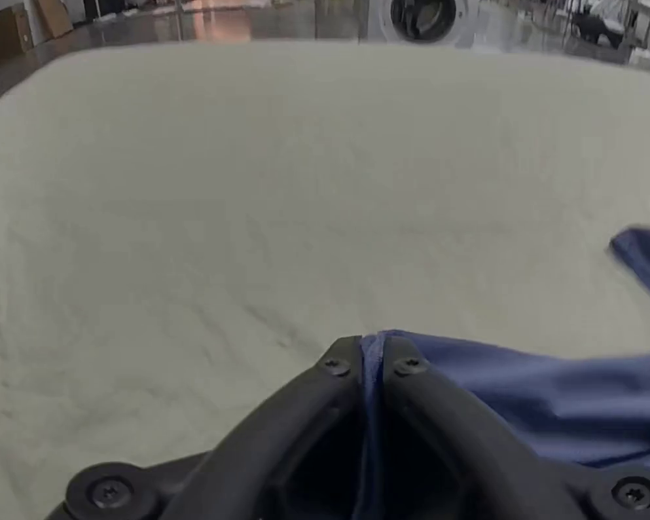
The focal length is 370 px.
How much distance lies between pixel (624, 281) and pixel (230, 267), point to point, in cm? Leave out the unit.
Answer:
33.4
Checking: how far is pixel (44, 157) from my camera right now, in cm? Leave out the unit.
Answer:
39.5
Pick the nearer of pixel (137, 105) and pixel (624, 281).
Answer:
pixel (624, 281)
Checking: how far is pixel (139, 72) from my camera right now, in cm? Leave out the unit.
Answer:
60.3
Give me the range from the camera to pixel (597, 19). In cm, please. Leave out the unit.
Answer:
298.3
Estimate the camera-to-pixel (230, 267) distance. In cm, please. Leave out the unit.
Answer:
28.7
